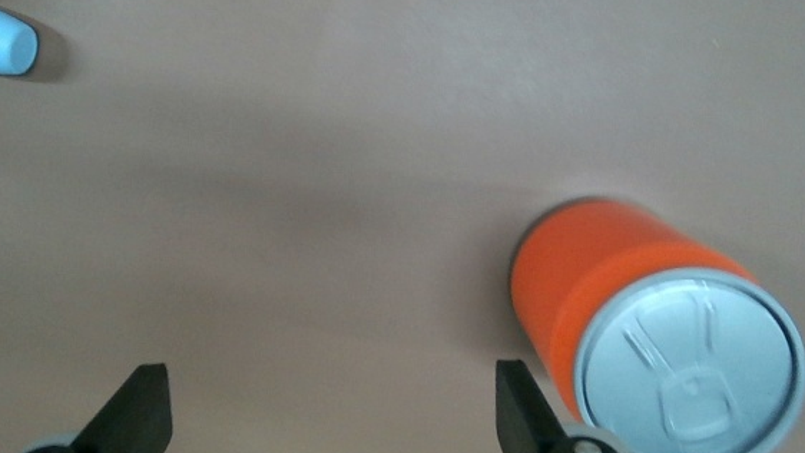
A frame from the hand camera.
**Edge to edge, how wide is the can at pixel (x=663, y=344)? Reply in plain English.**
I'd estimate 16.4 cm.

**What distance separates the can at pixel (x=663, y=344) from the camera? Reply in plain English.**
The depth is 41.0 cm.

